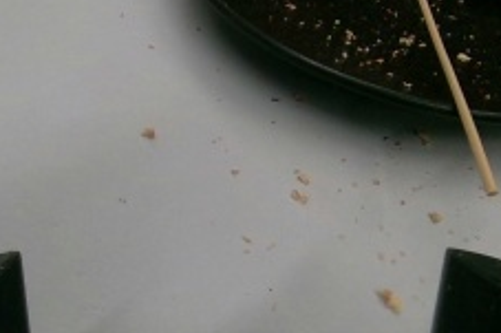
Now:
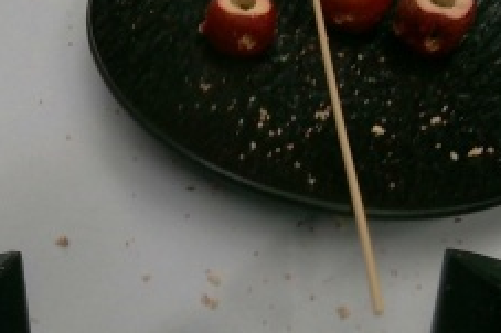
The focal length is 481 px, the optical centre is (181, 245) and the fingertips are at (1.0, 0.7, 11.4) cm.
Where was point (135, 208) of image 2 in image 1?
[221, 111]
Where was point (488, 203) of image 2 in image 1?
out of view
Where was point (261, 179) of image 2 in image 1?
[358, 77]
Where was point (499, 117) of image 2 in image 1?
out of view
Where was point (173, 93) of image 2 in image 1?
[262, 6]
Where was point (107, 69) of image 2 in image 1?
out of view
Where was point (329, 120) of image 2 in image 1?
[414, 45]
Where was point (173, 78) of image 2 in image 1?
out of view
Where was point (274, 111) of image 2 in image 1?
[360, 33]
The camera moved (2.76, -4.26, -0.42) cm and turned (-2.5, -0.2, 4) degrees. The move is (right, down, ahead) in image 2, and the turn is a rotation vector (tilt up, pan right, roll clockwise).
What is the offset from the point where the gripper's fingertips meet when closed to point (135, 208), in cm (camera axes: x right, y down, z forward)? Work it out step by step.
Match in image 1: (221, 111)
Lens distortion: small
Without the rotation = (221, 111) rotated by (2.5, 0.2, -4) degrees = (213, 85)
Disparity in y = 85 − 208 = -123 px
Pixels from centre = 85 − 245 = -160 px
Depth = (focal length × move down − pixels from centre × move ahead) / disparity = (481 × (-4.26) − (-160) × (-0.42)) / (-123) = (-2049.06 − 67.2) / (-123) = -2116.26 / (-123) = 17.2 cm
Right of the camera = (x − centre x) × depth / focal length = (135 − 181) × 17.2 / 481 = -1.6 cm
Down from the camera = (y − centre y) × depth / focal length = (208 − 245) × 17.2 / 481 = -1.3 cm
From the fingertips = (right, down, depth) − fingertips = (-1.6, -1.3, 17.2) − (1.0, 0.7, 11.4) = (-2.6, -2.0, 5.8) cm
Would the fingertips close on that exact spot? no
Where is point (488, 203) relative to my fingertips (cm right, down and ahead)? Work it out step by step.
Match in image 1: out of view, so can't triangulate
Depth by eye ≈ 15.1 cm
Right of the camera = (x − centre x) × depth / focal length = (488 − 181) × 15.1 / 481 = 9.6 cm
Down from the camera = (y − centre y) × depth / focal length = (203 − 245) × 15.1 / 481 = -1.3 cm
From the fingertips = (right, down, depth) − fingertips = (9.6, -1.3, 15.1) − (1.0, 0.7, 11.4) = (8.6, -2.0, 3.7) cm
Would the fingertips close on that exact spot? no
